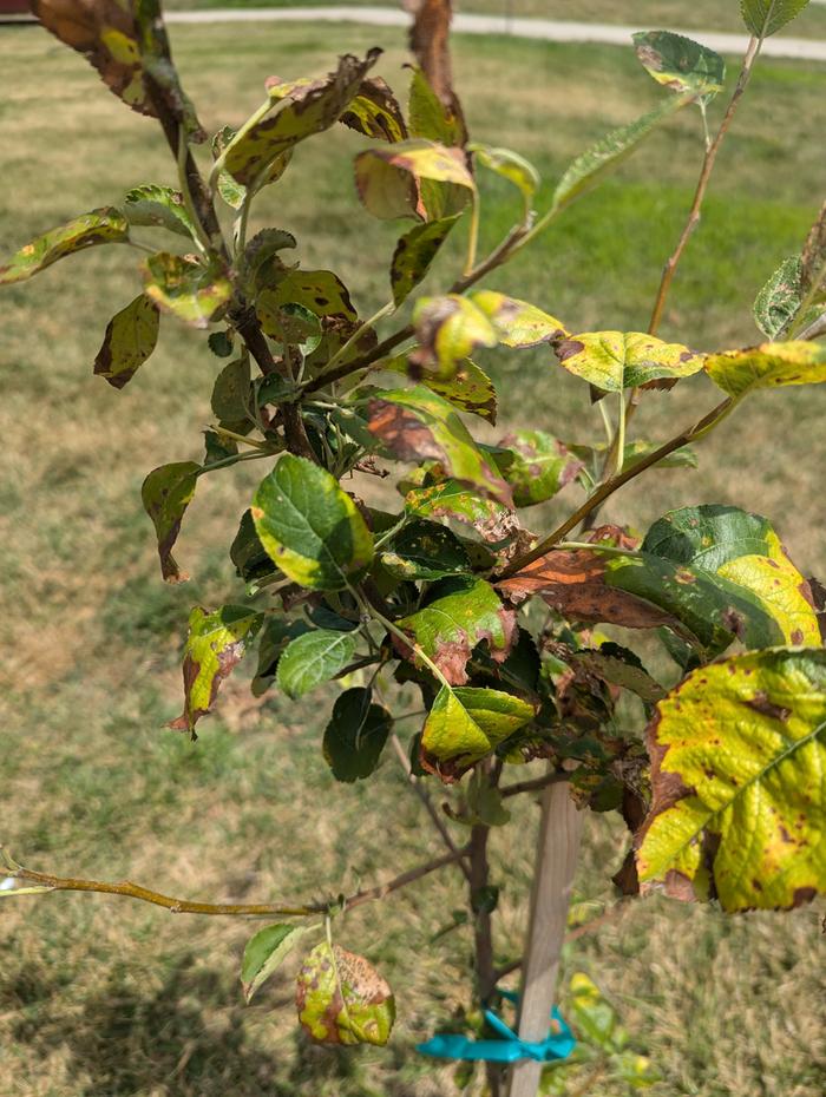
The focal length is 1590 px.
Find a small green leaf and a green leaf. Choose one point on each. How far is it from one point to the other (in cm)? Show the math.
Small green leaf: at (627, 360), depth: about 74.6 cm
Green leaf: at (741, 563), depth: about 72.2 cm
Gap in the image plane: about 10.7 cm
Depth gap = 74.6 - 72.2 = 2.4 cm
Total distance = sqrt(gap in the image plane^2 + depth gap^2) = sqrt(10.7^2 + 2.4^2) = 11.0 cm
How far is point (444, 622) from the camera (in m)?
0.708
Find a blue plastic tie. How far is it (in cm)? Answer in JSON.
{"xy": [504, 1044], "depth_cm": 109.1}
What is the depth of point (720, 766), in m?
0.618
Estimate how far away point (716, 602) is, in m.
0.683
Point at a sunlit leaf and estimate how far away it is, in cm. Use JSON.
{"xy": [212, 657], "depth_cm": 74.1}
